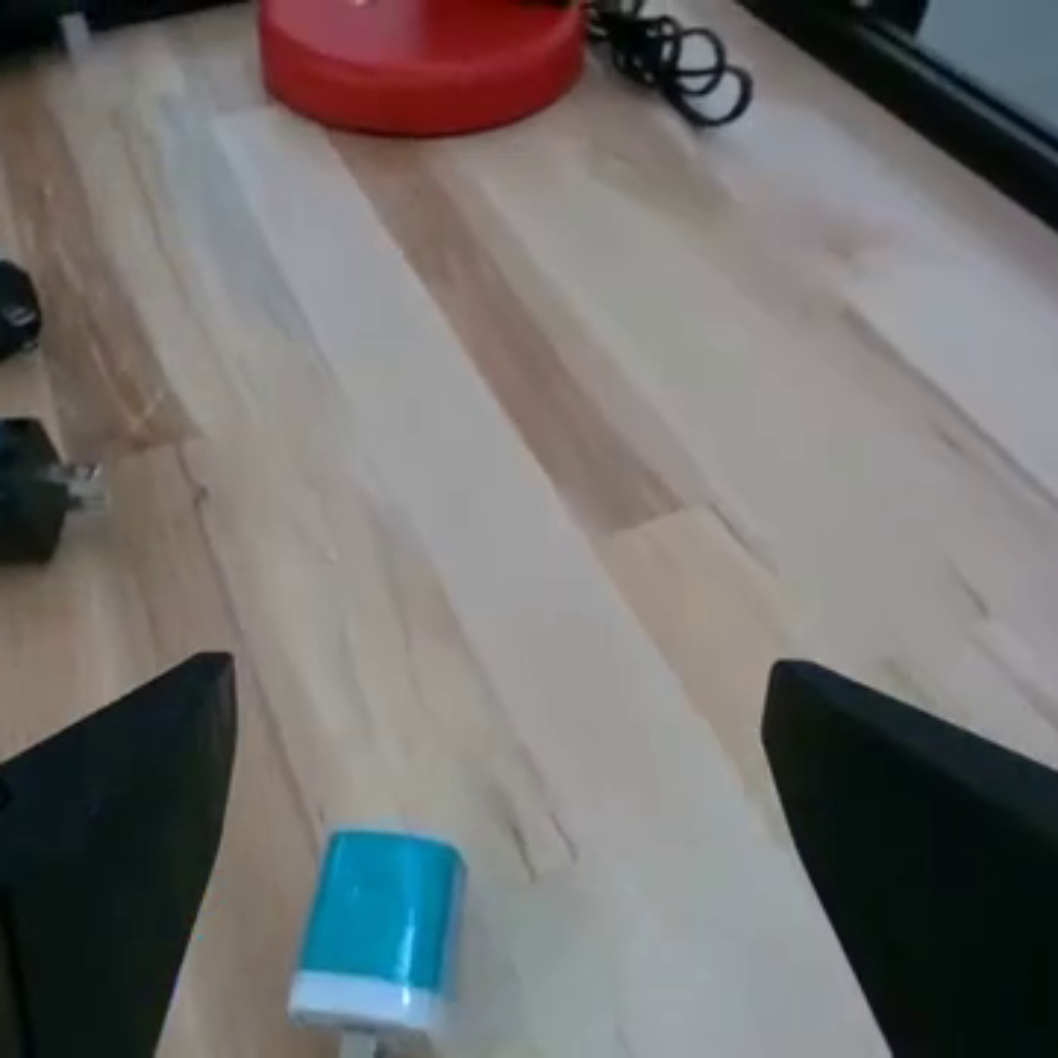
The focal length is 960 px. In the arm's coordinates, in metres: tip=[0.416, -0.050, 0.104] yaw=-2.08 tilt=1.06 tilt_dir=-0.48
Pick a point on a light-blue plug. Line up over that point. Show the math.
Light-blue plug: pixel (374, 927)
Where the gripper would land: (488, 982)
Gap right in the image ≈ -0.022 m
Gap up in the image ≈ 0.003 m
Image right, in the arm's axes = (cos(yaw), sin(yaw)) = (cos(-2.08), sin(-2.08)) = (-0.487, -0.873)
Image up, in the arm's axes = (-sin(yaw), cos(yaw)) = (0.873, -0.487)
Move = gap right * image right + gap up * image up = -0.022 * (-0.487, -0.873) + 0.003 * (0.873, -0.487) = (0.013, 0.018) m
New position = tip + move = (0.416, -0.050) + (0.013, 0.018) = (0.429, -0.032) m
Length of the move = sqrt(0.013^2 + 0.018^2) = 0.022 m
Lined up to begin with (within 0.02 m)? 0.022 >= 0.02, so no
